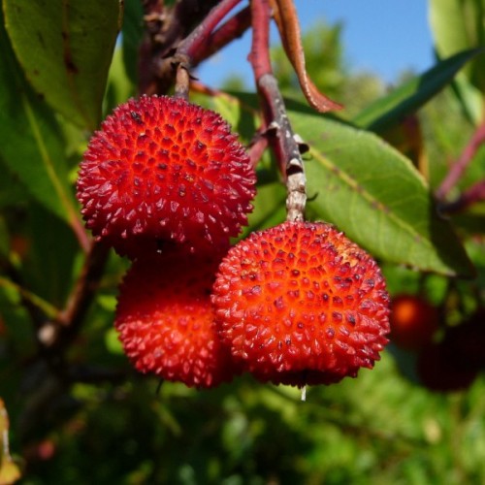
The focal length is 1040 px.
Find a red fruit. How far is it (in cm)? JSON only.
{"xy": [302, 304], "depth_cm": 11.9}
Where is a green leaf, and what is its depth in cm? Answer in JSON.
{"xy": [375, 198], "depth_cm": 15.4}
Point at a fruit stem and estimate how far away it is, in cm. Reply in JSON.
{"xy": [224, 35], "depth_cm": 15.0}
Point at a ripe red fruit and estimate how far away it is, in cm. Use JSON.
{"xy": [165, 177], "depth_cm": 11.9}
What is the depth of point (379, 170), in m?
0.15
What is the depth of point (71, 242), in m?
0.20
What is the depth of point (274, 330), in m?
0.12
